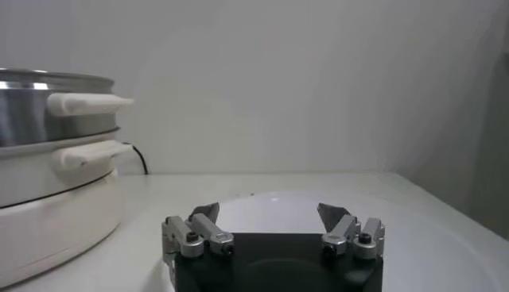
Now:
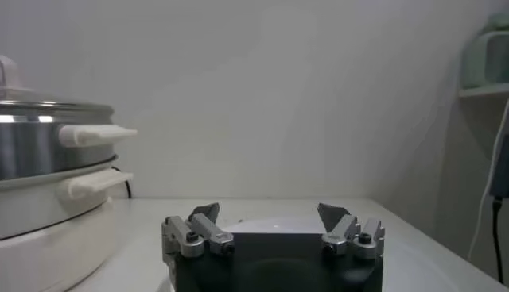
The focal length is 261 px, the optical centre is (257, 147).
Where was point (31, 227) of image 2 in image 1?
[27, 197]
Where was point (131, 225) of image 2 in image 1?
[143, 199]
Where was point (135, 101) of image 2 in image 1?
[145, 75]
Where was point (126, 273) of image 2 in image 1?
[131, 245]
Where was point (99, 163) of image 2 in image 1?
[97, 133]
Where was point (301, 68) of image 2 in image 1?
[317, 31]
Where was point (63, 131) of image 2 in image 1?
[50, 98]
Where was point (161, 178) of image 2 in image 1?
[174, 154]
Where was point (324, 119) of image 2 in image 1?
[343, 87]
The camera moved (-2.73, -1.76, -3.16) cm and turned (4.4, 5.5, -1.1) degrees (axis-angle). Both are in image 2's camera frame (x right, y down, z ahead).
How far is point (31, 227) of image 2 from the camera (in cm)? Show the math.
Same point in image 1: (27, 197)
Lens distortion: small
Corrected for the turn = (27, 197) rotated by (-4.4, -5.5, 1.1) degrees = (-28, 219)
Parallax in x = -28 - 31 = -59 px
Pixels from centre = -28 - 257 = -285 px
Depth = (focal length · move right - pixels from centre · move ahead) / parallax = (261 · (-2.73) - (-285) · (-3.16)) / (-59) = (-712.53 - 900.6) / (-59) = -1613.13 / (-59) = 27.3 cm
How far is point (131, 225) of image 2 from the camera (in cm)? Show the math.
Same point in image 1: (143, 199)
Lens distortion: small
Corrected for the turn = (143, 199) rotated by (-4.4, -5.5, 1.1) degrees = (108, 221)
Parallax in x = 108 - 131 = -23 px
Pixels from centre = 108 - 257 = -149 px
Depth = (focal length · move right - pixels from centre · move ahead) / parallax = (261 · (-2.73) - (-149) · (-3.16)) / (-23) = (-712.53 - 470.84) / (-23) = -1183.37 / (-23) = 51.5 cm
